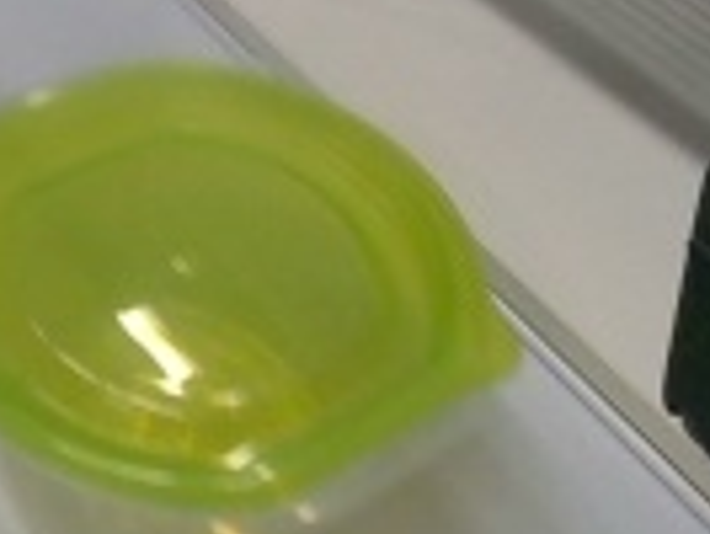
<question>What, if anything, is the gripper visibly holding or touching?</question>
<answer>Nothing visibly</answer>
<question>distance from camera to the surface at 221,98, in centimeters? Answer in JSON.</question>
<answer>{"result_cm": 23.1}</answer>
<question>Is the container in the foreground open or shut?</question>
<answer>Shut</answer>
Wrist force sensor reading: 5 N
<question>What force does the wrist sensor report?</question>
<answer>The wrist force sensor reports a force of 5 N.</answer>
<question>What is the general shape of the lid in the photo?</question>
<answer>Round, with a protruding tab</answer>
